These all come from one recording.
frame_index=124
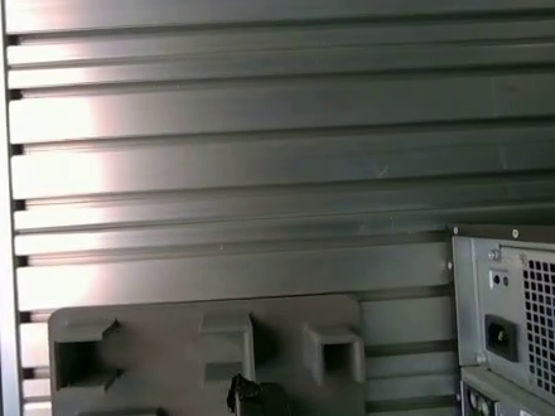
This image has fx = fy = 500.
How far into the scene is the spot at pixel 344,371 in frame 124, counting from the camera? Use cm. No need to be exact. 34 cm
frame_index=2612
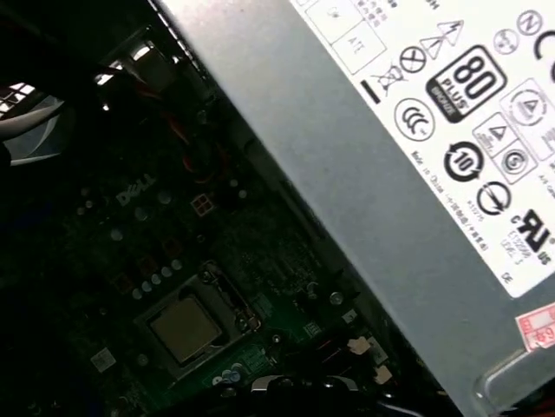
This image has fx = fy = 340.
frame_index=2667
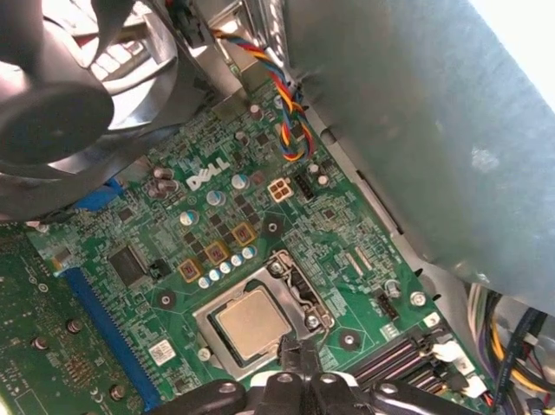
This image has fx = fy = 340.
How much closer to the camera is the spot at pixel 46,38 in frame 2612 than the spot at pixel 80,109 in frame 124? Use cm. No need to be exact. 24 cm
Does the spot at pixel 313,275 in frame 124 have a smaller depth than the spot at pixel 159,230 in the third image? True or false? false
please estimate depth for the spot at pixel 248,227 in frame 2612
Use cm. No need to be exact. 20 cm
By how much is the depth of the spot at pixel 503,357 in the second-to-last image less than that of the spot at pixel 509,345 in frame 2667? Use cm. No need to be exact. 11 cm
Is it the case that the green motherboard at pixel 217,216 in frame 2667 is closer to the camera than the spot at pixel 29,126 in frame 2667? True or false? false
